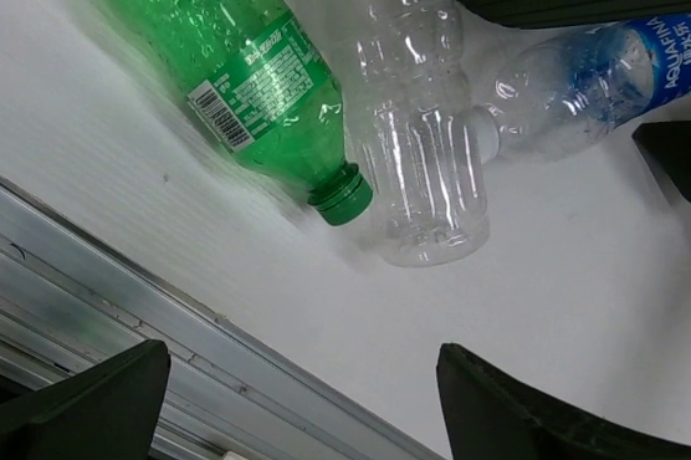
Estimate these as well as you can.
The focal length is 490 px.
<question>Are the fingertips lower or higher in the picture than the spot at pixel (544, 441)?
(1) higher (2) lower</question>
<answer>1</answer>
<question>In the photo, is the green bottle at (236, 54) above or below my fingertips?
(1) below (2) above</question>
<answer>2</answer>
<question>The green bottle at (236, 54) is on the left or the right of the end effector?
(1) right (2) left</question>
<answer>2</answer>
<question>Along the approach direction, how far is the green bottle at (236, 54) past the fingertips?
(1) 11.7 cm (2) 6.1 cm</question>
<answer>1</answer>
